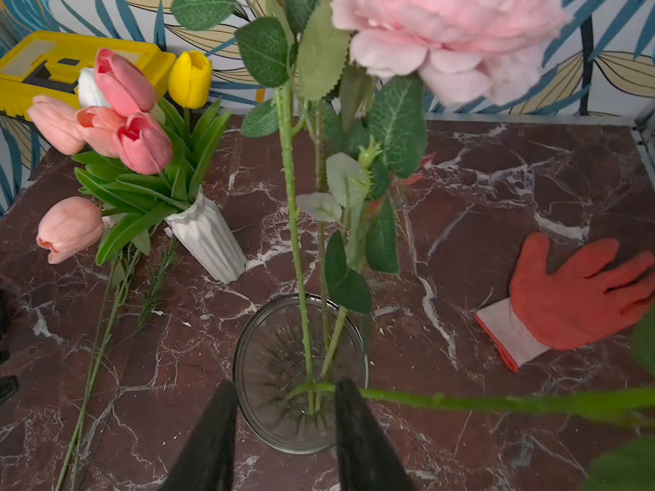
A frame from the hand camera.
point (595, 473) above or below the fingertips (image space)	below
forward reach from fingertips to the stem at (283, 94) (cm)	13.6
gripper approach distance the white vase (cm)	27.2
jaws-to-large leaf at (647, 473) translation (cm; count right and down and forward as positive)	9.5, 0.9, -1.3
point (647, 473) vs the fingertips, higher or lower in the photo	lower
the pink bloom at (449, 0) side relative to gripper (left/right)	right
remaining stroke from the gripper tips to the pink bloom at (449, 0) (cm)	4.4
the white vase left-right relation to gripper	left
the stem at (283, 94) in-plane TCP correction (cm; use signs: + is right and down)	-0.2, -5.8
